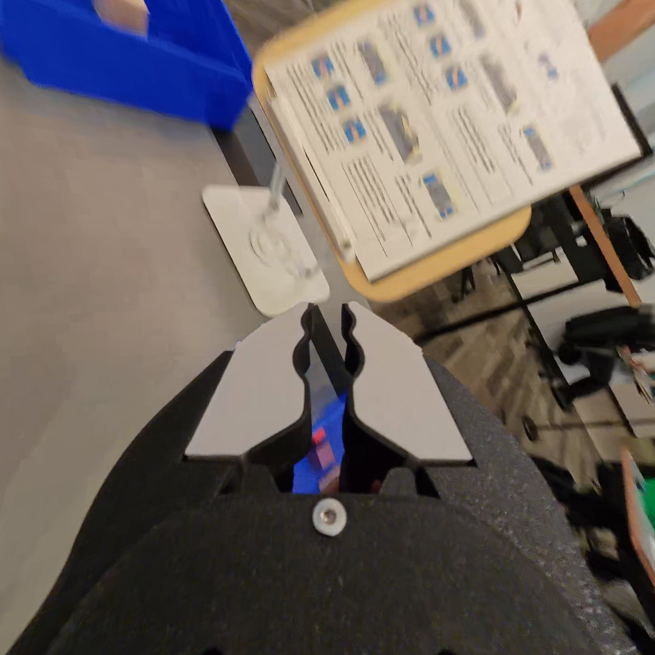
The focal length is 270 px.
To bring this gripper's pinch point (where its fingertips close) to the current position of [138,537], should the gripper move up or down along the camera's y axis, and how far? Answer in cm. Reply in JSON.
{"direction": "down", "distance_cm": 4.8}

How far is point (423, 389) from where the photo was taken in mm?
80

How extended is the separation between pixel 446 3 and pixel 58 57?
0.46 metres

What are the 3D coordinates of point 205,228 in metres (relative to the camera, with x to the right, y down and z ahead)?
(-0.182, -0.148, 0.410)

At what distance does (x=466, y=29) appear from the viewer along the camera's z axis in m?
0.33

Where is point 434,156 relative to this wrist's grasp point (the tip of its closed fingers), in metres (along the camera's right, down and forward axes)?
(0.126, -0.192, 0.182)

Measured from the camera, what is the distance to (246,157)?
20.12 inches

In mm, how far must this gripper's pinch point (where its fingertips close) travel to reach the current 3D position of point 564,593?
118

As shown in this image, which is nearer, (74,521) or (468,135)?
(74,521)

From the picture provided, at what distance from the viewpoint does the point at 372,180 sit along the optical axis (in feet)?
1.07

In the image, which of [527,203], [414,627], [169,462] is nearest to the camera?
[414,627]

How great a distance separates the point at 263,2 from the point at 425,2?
2971mm

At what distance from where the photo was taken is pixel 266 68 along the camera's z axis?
33.1 centimetres

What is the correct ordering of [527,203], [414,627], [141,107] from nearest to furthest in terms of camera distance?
1. [414,627]
2. [527,203]
3. [141,107]

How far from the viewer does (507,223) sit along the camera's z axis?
0.32 m

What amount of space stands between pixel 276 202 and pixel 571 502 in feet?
8.15

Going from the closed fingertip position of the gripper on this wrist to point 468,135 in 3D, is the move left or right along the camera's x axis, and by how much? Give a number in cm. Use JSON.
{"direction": "right", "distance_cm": 16.6}

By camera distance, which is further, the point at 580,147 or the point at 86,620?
the point at 580,147

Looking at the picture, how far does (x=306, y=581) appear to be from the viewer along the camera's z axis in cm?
4.2

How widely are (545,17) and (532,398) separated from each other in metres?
3.49

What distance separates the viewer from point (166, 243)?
0.37 m

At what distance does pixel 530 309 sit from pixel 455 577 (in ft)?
15.59

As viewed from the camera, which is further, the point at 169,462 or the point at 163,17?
the point at 163,17

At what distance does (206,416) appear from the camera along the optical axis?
0.07m

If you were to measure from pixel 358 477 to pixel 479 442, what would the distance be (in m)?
0.34

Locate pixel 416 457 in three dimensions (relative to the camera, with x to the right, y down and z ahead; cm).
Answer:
(2.0, 3.0, 6.3)

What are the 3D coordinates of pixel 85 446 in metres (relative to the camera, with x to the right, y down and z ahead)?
(-0.226, 0.112, 0.257)
